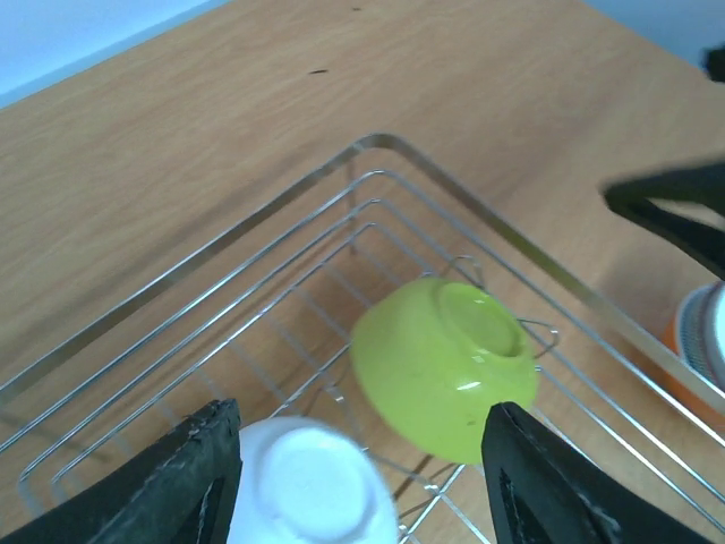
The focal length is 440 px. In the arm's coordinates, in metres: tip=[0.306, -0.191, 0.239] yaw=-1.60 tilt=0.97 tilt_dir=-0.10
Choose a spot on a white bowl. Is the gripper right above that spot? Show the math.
White bowl: at (310, 490)
Spot straight below the gripper: (331, 474)
Gap right in the picture ~ -0.009 m
Gap up in the picture ~ -0.007 m
Picture right, in the arm's axes = (cos(yaw), sin(yaw)) = (cos(-1.60), sin(-1.60)) = (-0.029, -1.000)
Picture up, in the arm's axes = (-sin(yaw), cos(yaw)) = (1.000, -0.029)
Move = gap right * picture right + gap up * picture up = -0.009 * (-0.029, -1.000) + (-0.007) * (1.000, -0.029) = (-0.007, 0.009) m
New position = tip + move = (0.306, -0.191) + (-0.007, 0.009) = (0.299, -0.182) m
Length of the move = sqrt((-0.007)**2 + 0.009**2) = 0.011 m
Lined up (within 0.02 m)? 0.011 < 0.02, so yes
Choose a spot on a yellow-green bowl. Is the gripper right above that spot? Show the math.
Yellow-green bowl: at (438, 351)
Spot straight below the gripper: (331, 474)
Gap right in the picture ~ 0.049 m
Gap up in the picture ~ 0.055 m
Picture right, in the arm's axes = (cos(yaw), sin(yaw)) = (cos(-1.60), sin(-1.60)) = (-0.029, -1.000)
Picture up, in the arm's axes = (-sin(yaw), cos(yaw)) = (1.000, -0.029)
Move = gap right * picture right + gap up * picture up = 0.049 * (-0.029, -1.000) + 0.055 * (1.000, -0.029) = (0.054, -0.051) m
New position = tip + move = (0.306, -0.191) + (0.054, -0.051) = (0.360, -0.242) m
Length of the move = sqrt(0.054**2 + (-0.051)**2) = 0.074 m
Lined up (within 0.02 m)? 0.074 >= 0.02, so no
